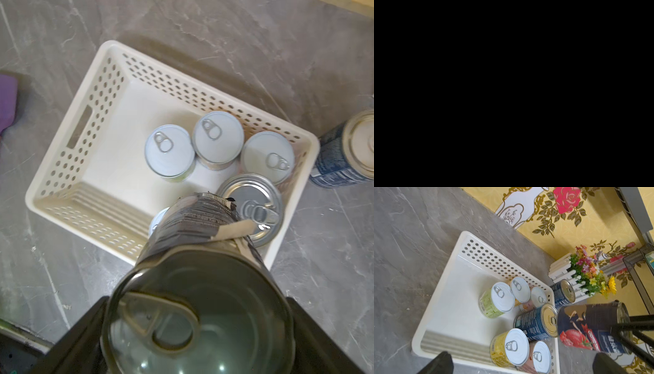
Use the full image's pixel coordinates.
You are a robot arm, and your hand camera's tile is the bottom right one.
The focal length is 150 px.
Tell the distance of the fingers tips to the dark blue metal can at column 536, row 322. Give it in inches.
11.7 in.
